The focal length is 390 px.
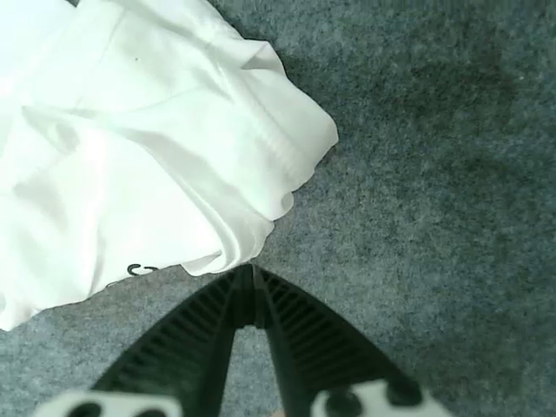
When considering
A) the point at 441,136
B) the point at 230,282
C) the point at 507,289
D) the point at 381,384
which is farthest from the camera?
the point at 507,289

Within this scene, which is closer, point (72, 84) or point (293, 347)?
point (293, 347)

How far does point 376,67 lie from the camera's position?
188 mm

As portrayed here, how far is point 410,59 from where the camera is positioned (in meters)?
0.19

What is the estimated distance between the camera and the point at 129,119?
16.3 centimetres

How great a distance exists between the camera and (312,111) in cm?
16.5

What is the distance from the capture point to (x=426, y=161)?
20.0cm

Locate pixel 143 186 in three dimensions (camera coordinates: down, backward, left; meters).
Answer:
(-0.010, -0.165, 0.056)

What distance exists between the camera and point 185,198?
16.1 cm

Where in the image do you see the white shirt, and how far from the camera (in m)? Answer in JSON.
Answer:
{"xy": [131, 156], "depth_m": 0.162}

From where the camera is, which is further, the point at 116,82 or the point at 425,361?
the point at 425,361

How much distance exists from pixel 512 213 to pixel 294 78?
13.4cm

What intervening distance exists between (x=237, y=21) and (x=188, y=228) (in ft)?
0.33

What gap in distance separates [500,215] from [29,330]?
274 mm

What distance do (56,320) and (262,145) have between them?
6.57 inches

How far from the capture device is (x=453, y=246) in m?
0.21

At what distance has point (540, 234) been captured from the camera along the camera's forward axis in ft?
0.69

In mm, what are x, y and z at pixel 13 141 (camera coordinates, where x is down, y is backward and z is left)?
(-28, -162, 109)
